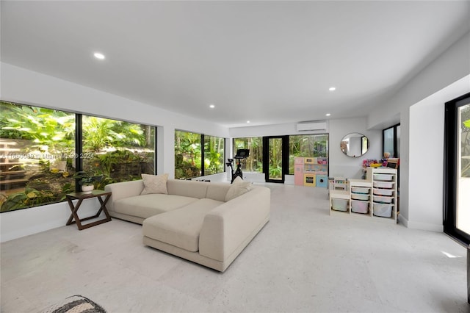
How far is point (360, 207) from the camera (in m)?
3.285
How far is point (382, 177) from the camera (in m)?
3.130
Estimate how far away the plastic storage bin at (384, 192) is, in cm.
312.9
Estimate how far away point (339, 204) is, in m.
3.455
